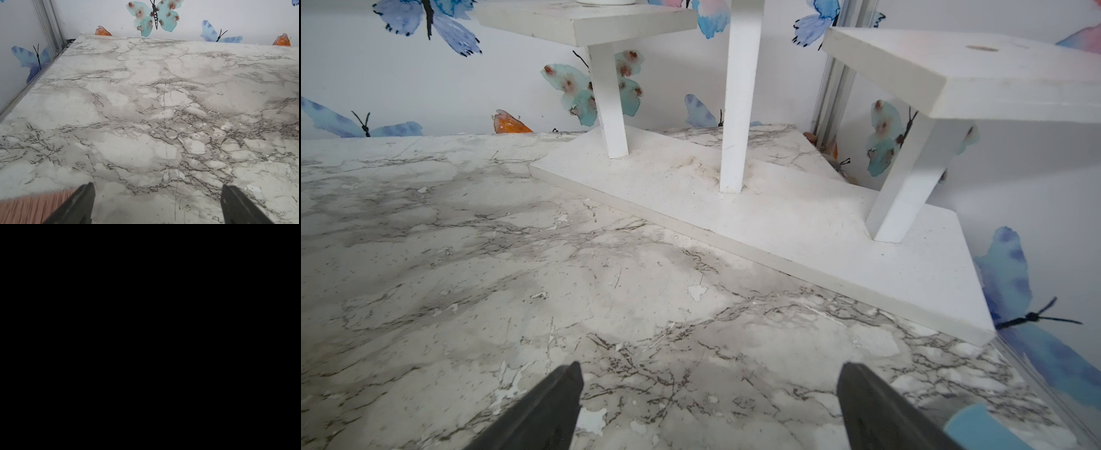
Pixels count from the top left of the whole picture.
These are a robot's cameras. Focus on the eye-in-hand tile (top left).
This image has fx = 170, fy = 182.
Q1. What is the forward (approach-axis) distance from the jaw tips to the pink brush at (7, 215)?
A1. 34 mm

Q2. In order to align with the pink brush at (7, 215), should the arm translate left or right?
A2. left

